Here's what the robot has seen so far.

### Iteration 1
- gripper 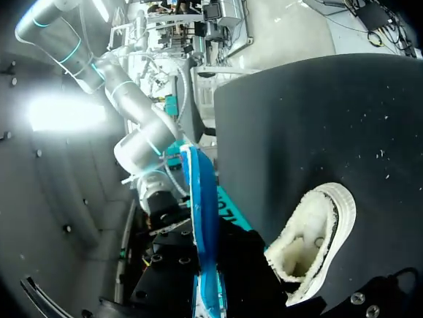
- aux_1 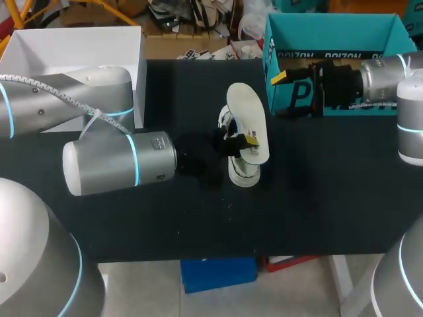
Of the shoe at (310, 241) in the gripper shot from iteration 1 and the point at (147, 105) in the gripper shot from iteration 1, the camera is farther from the point at (147, 105) in the gripper shot from iteration 1.
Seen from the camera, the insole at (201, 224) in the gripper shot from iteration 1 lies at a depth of 3 in.

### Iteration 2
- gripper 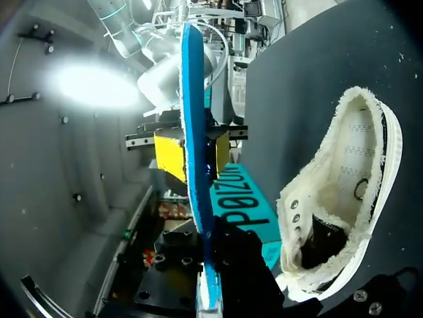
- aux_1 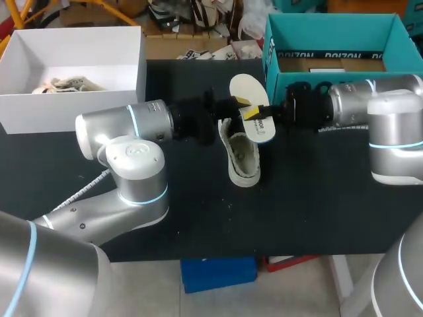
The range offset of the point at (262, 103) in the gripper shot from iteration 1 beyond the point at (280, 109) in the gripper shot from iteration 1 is 2 in.

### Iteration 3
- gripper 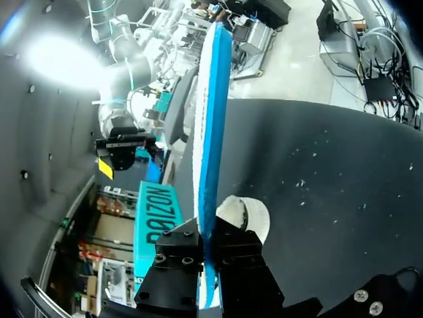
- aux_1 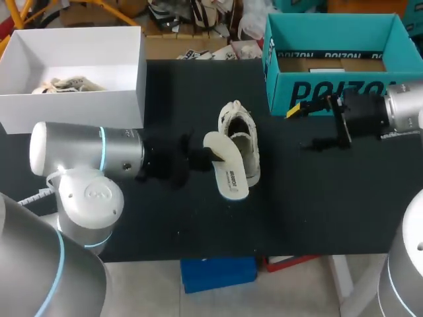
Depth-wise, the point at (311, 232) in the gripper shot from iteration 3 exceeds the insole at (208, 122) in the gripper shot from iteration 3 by 3 in.
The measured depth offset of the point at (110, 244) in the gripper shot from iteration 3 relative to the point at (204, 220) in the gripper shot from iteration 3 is 69 in.
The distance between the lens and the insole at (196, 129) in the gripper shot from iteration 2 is 3 in.
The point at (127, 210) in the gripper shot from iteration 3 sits 136 in from the camera.
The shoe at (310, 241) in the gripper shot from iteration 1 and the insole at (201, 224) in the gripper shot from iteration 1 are 8 in apart.
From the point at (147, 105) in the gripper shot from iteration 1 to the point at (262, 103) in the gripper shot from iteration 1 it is 11 in.
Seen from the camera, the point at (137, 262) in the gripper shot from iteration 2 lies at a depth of 97 in.
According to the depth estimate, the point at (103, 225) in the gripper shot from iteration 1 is 115 in from the camera.
